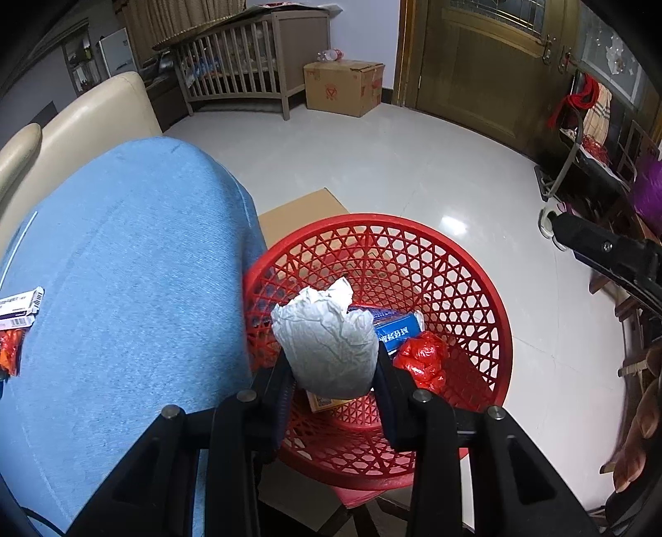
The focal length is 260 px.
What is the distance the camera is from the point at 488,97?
1.213 m

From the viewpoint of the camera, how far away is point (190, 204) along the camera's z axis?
0.648 feet

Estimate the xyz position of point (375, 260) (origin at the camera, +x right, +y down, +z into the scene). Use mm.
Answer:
(50, -25, 279)

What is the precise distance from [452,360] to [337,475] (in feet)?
0.574

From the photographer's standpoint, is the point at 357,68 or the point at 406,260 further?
the point at 357,68

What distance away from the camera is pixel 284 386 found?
0.281ft

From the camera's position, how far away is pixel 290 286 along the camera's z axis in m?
0.258

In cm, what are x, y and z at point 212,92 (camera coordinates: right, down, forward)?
(-103.1, -167.2, 157.2)

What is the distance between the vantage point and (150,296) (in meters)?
0.151

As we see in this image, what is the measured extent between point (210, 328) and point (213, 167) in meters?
0.187

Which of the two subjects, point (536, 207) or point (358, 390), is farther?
point (536, 207)

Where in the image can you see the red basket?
(476, 289)

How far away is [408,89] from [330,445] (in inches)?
87.24

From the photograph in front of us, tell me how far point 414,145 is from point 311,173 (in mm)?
688

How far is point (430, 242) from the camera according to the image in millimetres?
250

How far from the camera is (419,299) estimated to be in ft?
0.954

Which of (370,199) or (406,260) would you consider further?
(370,199)

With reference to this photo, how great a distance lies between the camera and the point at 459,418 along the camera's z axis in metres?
0.069
